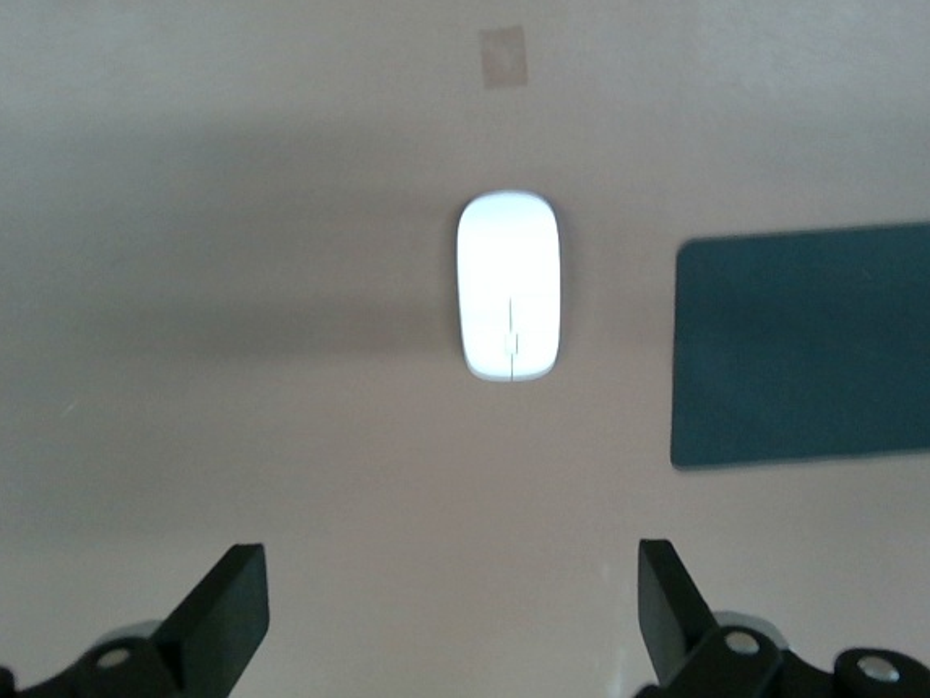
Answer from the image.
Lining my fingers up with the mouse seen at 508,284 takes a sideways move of 0.018 metres right.
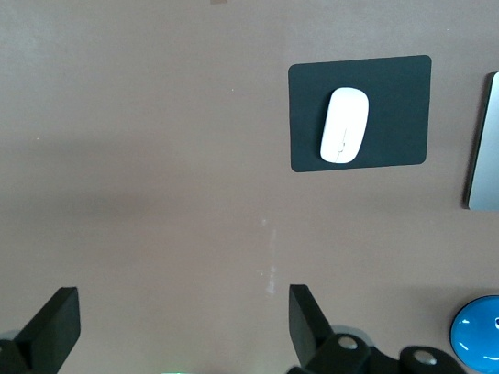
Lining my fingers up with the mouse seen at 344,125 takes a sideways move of 0.207 metres right.
